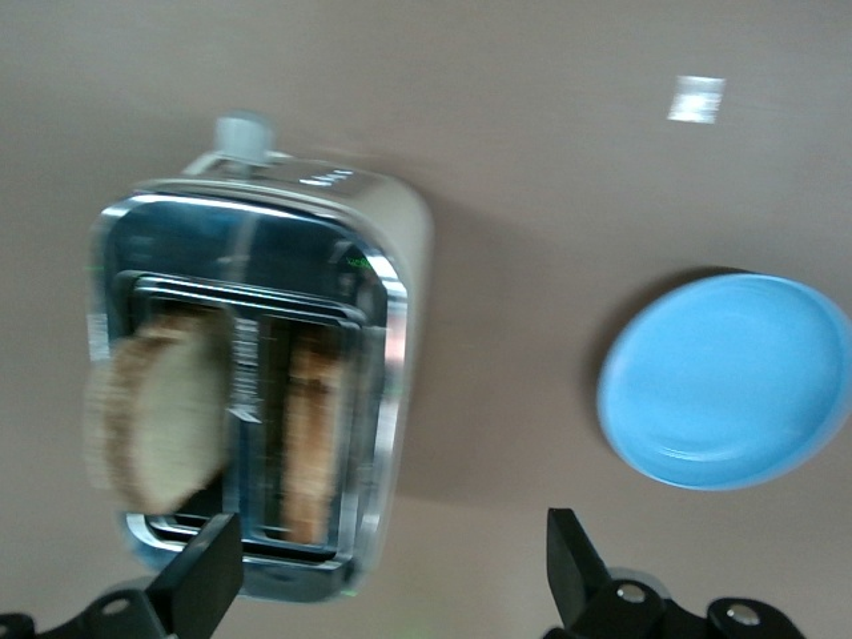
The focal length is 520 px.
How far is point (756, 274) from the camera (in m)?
0.382
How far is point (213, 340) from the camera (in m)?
0.255
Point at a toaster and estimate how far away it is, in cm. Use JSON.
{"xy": [276, 240], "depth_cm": 22.7}
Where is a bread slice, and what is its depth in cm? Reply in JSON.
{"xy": [157, 400], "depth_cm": 22.9}
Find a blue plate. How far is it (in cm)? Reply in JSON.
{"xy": [726, 386], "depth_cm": 43.4}
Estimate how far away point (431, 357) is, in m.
0.444
